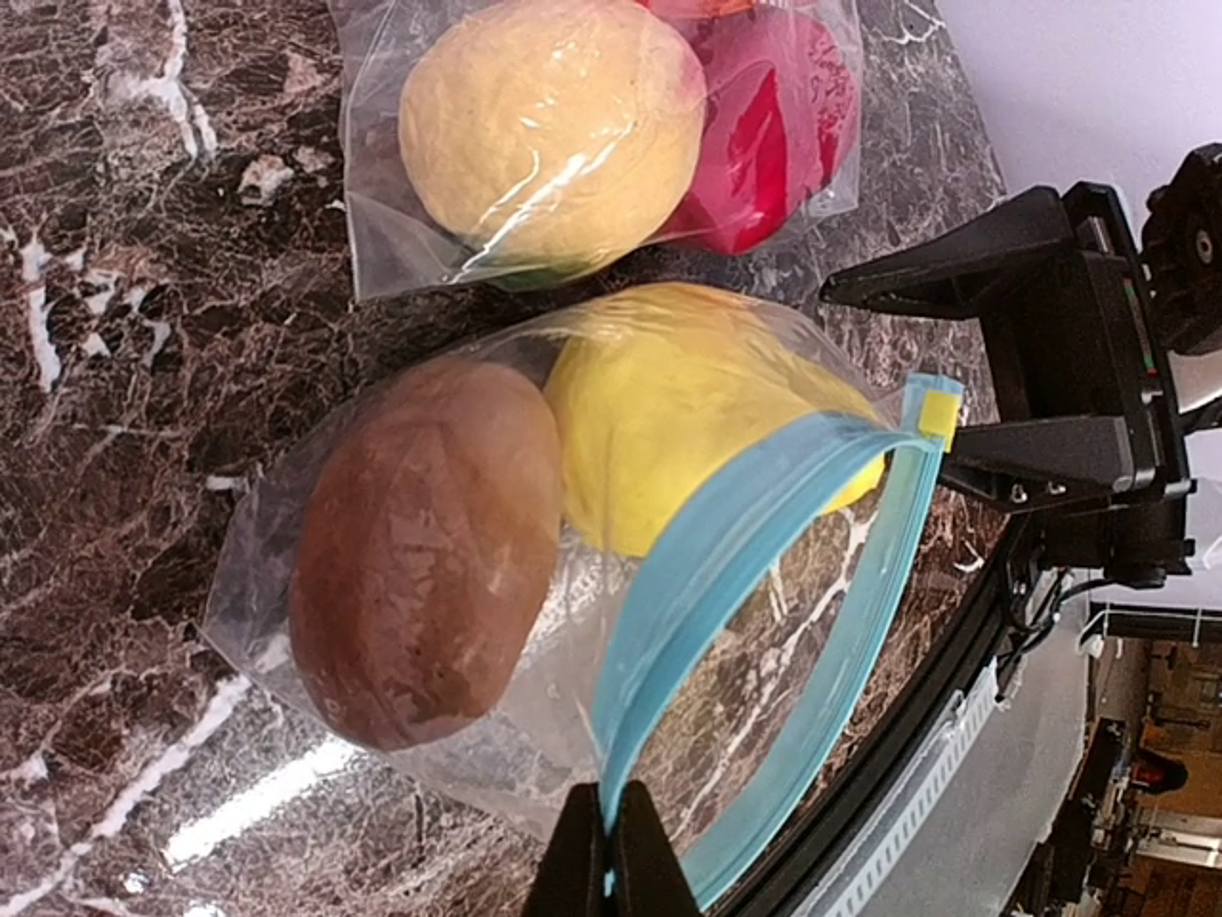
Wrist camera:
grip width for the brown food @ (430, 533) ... 2.0 inches
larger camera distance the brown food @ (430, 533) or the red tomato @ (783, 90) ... the red tomato
